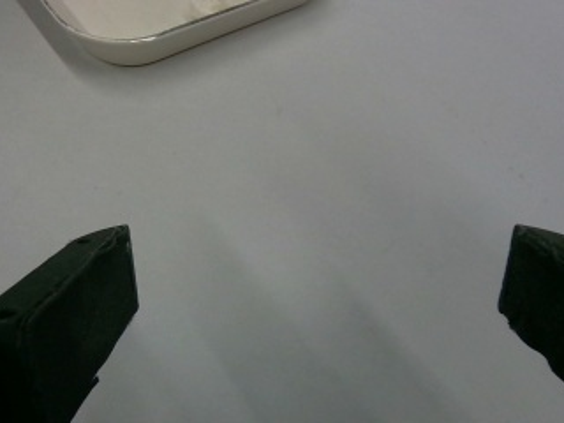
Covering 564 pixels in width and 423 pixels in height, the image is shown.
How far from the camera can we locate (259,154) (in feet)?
0.527

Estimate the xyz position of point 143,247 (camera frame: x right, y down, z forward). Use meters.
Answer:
(-0.048, 0.013, 0.133)

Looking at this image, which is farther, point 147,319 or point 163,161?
point 163,161

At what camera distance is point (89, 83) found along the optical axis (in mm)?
163

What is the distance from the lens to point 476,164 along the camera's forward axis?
0.586ft

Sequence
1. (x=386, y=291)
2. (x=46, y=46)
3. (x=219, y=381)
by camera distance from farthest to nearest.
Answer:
(x=46, y=46)
(x=386, y=291)
(x=219, y=381)

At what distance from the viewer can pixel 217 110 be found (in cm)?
16.8

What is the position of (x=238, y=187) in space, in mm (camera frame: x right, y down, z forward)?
(-17, -9, 151)

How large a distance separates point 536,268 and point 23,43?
0.679 ft

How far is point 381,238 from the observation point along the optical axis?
151 mm

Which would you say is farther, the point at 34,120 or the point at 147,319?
the point at 34,120

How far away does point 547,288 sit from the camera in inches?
2.94

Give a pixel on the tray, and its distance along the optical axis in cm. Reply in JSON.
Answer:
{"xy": [173, 41], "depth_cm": 16.6}

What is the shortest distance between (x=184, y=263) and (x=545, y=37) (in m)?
0.260

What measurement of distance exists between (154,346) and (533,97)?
0.225 metres

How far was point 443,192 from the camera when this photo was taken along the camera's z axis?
0.549 feet

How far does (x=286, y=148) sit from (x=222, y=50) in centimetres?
6.4

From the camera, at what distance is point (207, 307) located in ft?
0.416
